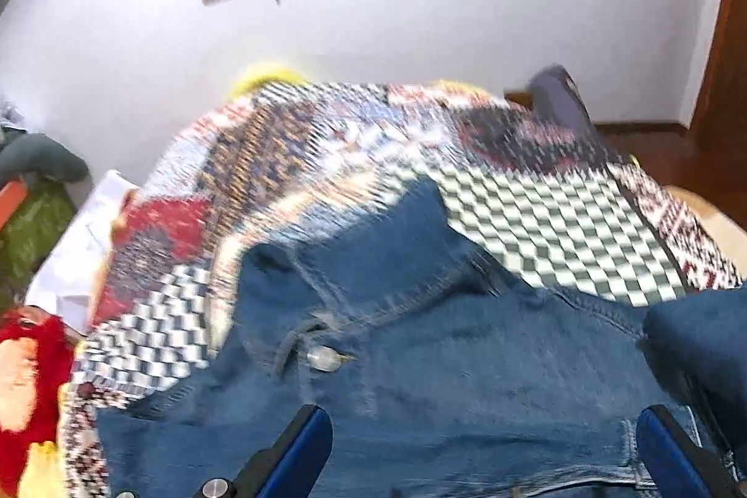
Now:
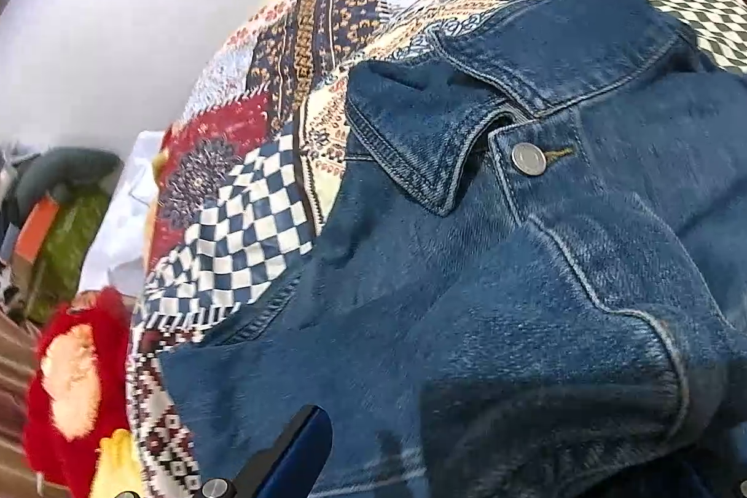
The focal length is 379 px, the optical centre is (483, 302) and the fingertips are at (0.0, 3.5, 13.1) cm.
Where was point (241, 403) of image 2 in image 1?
[145, 460]
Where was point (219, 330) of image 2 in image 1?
[136, 404]
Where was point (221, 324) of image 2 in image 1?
[138, 400]
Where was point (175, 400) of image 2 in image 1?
[100, 442]
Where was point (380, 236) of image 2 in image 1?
[240, 380]
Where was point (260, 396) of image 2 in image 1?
[158, 460]
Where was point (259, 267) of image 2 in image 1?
[169, 365]
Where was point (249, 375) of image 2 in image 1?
[151, 444]
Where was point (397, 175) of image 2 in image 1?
[249, 348]
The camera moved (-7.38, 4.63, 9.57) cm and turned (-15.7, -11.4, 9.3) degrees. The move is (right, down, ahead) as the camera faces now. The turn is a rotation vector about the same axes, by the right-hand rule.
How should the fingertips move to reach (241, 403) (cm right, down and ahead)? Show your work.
Same point in image 1: (145, 460)
Lens distortion: too large to triangulate
Depth: about 17.2 cm
Right of the camera: about -13.4 cm
Down from the camera: about 5.5 cm
Offset = (right, down, depth) - fingertips = (-13.4, 5.5, 17.2) - (0.0, 3.5, 13.1) = (-13.4, 2.0, 4.1) cm
If I closed now, would that point be between the fingertips? no
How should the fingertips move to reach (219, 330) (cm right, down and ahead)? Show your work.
Same point in image 1: (136, 404)
Lens distortion: too large to triangulate
Depth: about 19.6 cm
Right of the camera: about -16.7 cm
Down from the camera: about 1.8 cm
Offset = (right, down, depth) - fingertips = (-16.7, 1.8, 19.6) - (0.0, 3.5, 13.1) = (-16.7, -1.7, 6.5) cm
If I closed now, would that point be between the fingertips? no
